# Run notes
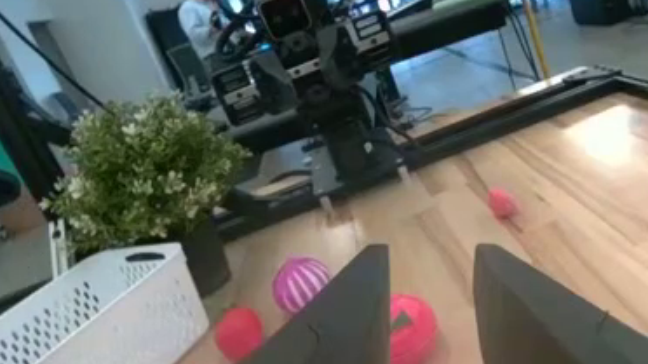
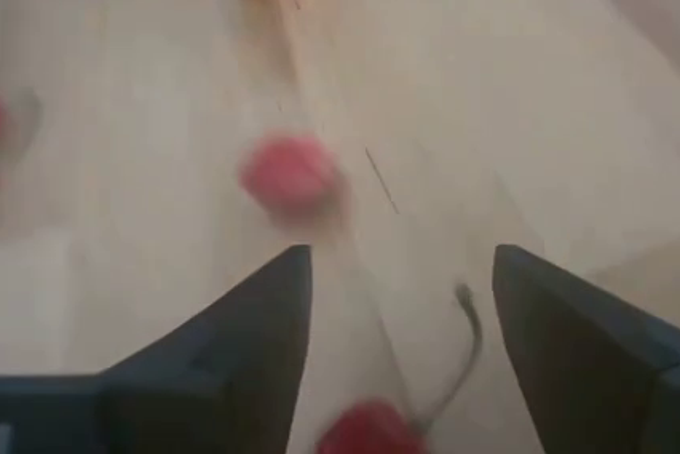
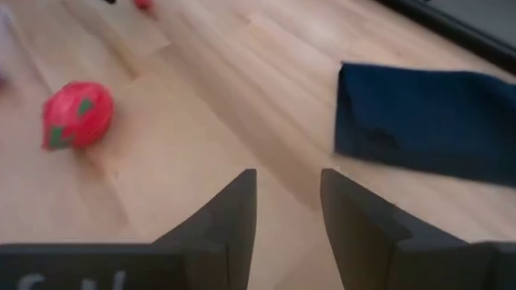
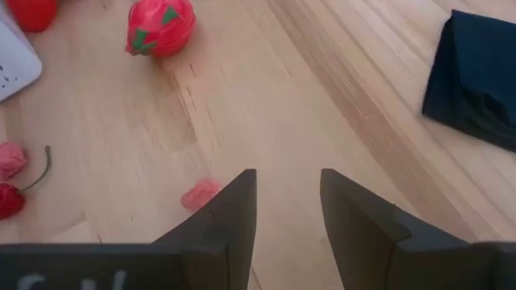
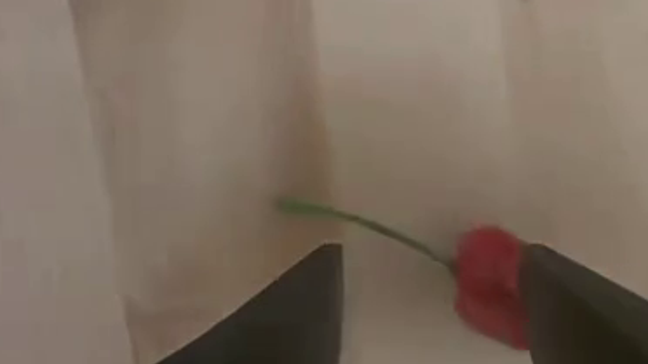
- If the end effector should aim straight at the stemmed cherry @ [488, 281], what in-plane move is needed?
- right: 1.1 centimetres, down: 1.0 centimetres
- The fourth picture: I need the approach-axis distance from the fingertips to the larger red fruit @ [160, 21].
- ~14.8 centimetres
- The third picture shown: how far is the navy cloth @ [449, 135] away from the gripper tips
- ~21.6 centimetres
